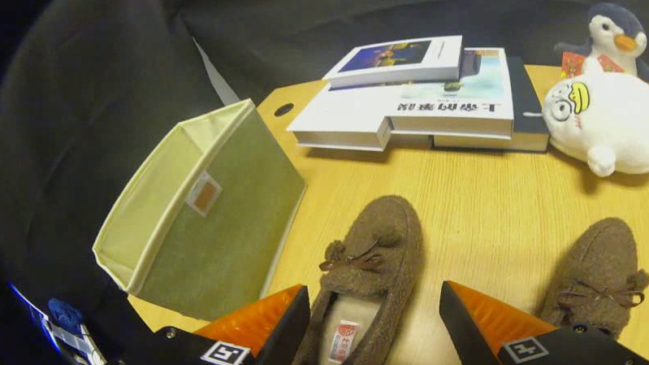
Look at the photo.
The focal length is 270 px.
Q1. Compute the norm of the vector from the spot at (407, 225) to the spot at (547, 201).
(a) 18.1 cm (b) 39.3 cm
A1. a

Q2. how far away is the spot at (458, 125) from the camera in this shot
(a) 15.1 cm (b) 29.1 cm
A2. b

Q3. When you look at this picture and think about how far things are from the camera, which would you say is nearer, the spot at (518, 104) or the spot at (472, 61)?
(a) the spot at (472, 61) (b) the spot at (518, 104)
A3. b

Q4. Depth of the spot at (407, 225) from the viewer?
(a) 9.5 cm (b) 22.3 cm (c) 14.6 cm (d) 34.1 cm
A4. b

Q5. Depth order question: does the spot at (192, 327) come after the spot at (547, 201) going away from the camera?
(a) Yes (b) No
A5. a

